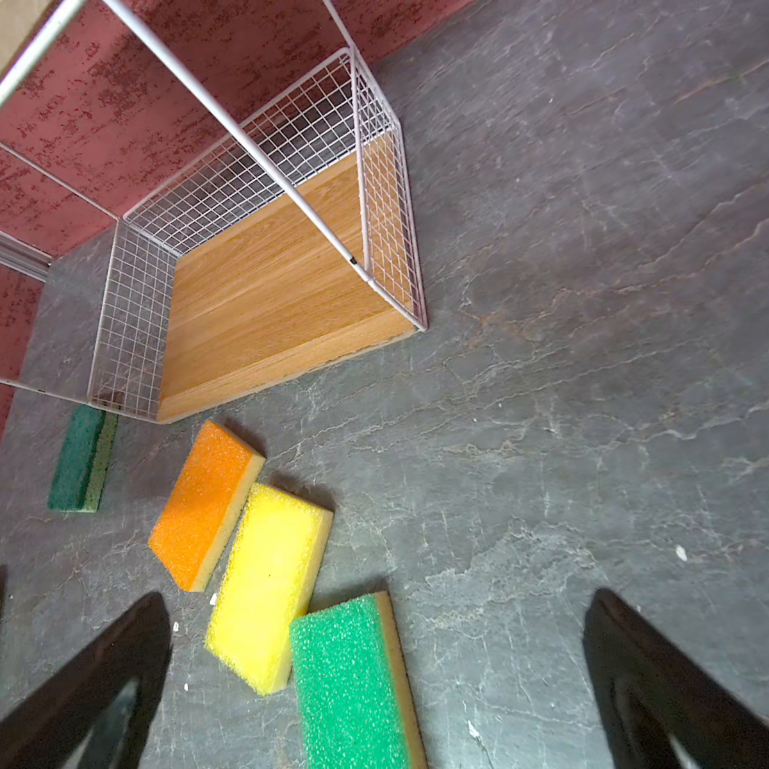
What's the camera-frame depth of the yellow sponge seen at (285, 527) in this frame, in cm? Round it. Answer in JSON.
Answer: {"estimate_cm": 31}
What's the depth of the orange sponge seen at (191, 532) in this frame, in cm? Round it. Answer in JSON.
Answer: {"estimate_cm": 36}
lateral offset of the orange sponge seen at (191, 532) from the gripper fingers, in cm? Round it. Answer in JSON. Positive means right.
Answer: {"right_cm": -15}
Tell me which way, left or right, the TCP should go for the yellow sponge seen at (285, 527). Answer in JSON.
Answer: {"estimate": "left"}
